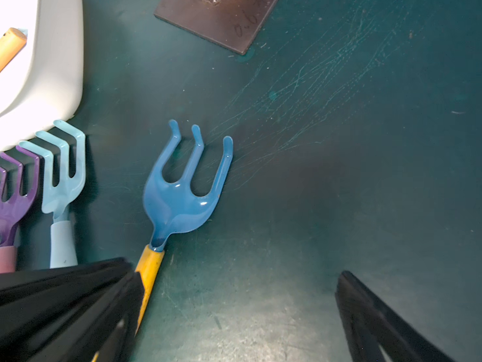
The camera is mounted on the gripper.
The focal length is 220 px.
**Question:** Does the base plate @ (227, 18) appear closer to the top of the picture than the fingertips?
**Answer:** Yes.

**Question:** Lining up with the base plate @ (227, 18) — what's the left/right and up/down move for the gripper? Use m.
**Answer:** Left: 0.010 metres; up: 0.116 metres.

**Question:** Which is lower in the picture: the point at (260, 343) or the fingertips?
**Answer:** The point at (260, 343).

